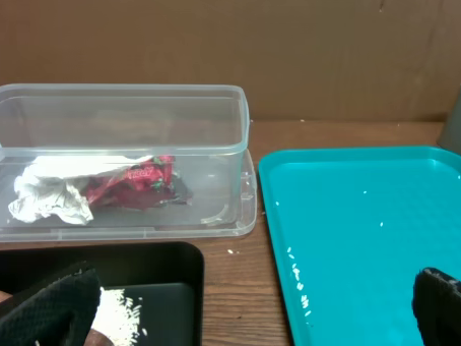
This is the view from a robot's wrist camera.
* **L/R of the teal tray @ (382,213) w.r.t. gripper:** Right.
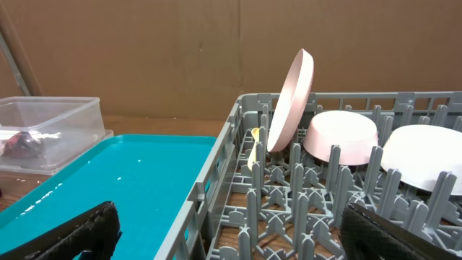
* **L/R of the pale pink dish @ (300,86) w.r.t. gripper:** Right.
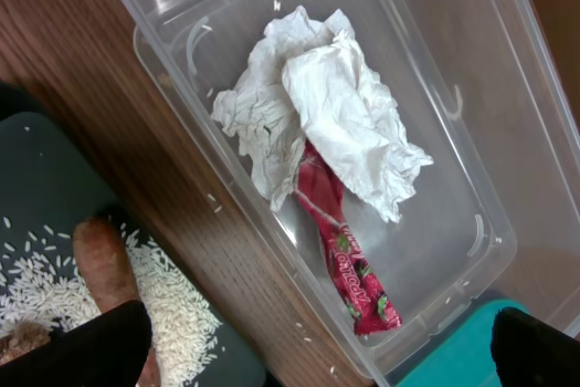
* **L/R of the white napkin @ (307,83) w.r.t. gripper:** Left.
